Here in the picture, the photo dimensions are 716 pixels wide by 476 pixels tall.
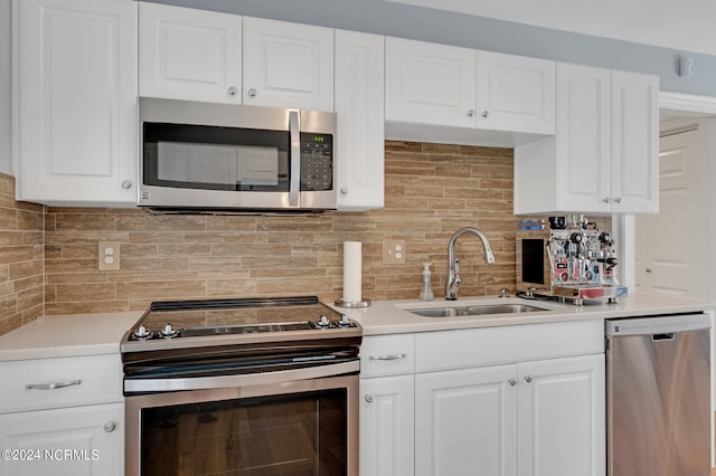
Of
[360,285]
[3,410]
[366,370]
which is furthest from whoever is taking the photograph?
[360,285]

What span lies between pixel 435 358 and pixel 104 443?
1.20 m

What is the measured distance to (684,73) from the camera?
118 inches

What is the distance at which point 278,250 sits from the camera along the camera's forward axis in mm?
2262

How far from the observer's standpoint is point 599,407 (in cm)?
212

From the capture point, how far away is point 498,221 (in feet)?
8.79

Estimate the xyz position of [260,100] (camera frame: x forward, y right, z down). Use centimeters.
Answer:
(190, -41, -58)

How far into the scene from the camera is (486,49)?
8.46ft

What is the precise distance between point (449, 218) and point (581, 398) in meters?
1.10

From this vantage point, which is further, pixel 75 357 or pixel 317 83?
pixel 317 83

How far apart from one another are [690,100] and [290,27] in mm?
2713

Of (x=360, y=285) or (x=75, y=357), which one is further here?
(x=360, y=285)

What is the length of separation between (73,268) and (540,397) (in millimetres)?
2137

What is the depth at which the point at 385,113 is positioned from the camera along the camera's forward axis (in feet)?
6.79

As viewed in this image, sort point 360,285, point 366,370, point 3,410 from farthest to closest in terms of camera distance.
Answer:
point 360,285 → point 366,370 → point 3,410

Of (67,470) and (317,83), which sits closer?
(67,470)

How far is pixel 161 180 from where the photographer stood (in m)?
1.73

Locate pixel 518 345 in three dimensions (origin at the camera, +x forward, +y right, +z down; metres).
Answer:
(1.98, 0.70, 0.47)

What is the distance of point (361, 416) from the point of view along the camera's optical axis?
1737 mm

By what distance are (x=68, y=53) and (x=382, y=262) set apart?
1.64 metres

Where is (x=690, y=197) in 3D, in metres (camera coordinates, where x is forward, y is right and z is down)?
(3.56, 2.61, -0.32)

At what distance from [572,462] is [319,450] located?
3.97ft

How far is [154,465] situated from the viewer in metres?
1.48
